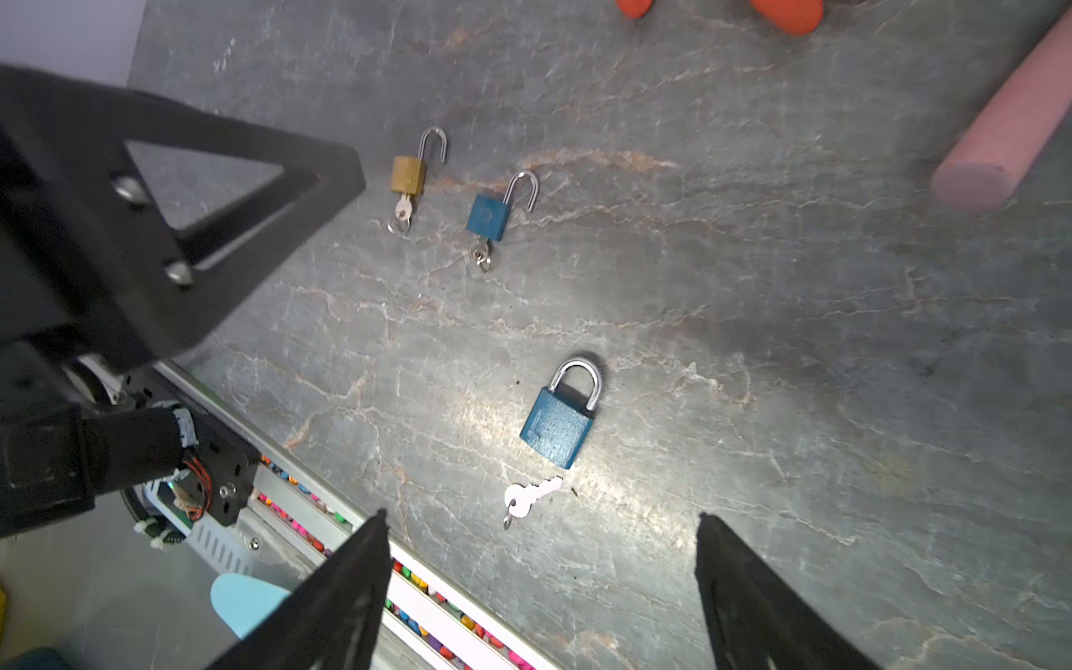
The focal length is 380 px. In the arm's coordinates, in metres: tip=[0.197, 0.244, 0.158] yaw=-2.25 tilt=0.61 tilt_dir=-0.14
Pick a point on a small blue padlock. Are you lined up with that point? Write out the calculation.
Small blue padlock: at (560, 420)
Spot straight below the gripper: (618, 421)
Offset right in the image ≈ -0.033 m
Offset up in the image ≈ 0.001 m
Image right, in the arm's axes = (cos(yaw), sin(yaw)) = (cos(-2.25), sin(-2.25)) = (-0.628, -0.778)
Image up, in the arm's axes = (-sin(yaw), cos(yaw)) = (0.778, -0.628)
Move = offset right * image right + offset up * image up = -0.033 * (-0.628, -0.778) + 0.001 * (0.778, -0.628) = (0.022, 0.025) m
Target = tip + move = (0.197, 0.244) + (0.022, 0.025) = (0.219, 0.269) m
Distance to move = sqrt(0.022^2 + 0.025^2) = 0.033 m
Lined up (within 0.02 m)? 0.033 >= 0.02, so no
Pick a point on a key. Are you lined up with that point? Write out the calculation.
Key: at (519, 496)
Spot straight below the gripper: (618, 421)
Offset right in the image ≈ -0.065 m
Offset up in the image ≈ -0.051 m
Image right, in the arm's axes = (cos(yaw), sin(yaw)) = (cos(-2.25), sin(-2.25)) = (-0.628, -0.778)
Image up, in the arm's axes = (-sin(yaw), cos(yaw)) = (0.778, -0.628)
Move = offset right * image right + offset up * image up = -0.065 * (-0.628, -0.778) + (-0.051) * (0.778, -0.628) = (0.001, 0.083) m
Target = tip + move = (0.197, 0.244) + (0.001, 0.083) = (0.198, 0.327) m
Distance to move = sqrt(0.001^2 + 0.083^2) = 0.083 m
Lined up (within 0.02 m)? 0.083 >= 0.02, so no
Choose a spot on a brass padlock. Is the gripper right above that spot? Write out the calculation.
Brass padlock: at (407, 175)
Spot straight below the gripper: (618, 421)
Offset right in the image ≈ -0.150 m
Offset up in the image ≈ 0.160 m
Image right, in the arm's axes = (cos(yaw), sin(yaw)) = (cos(-2.25), sin(-2.25)) = (-0.628, -0.778)
Image up, in the arm's axes = (-sin(yaw), cos(yaw)) = (0.778, -0.628)
Move = offset right * image right + offset up * image up = -0.150 * (-0.628, -0.778) + 0.160 * (0.778, -0.628) = (0.219, 0.016) m
Target = tip + move = (0.197, 0.244) + (0.219, 0.016) = (0.416, 0.260) m
Distance to move = sqrt(0.219^2 + 0.016^2) = 0.220 m
Lined up (within 0.02 m)? 0.220 >= 0.02, so no
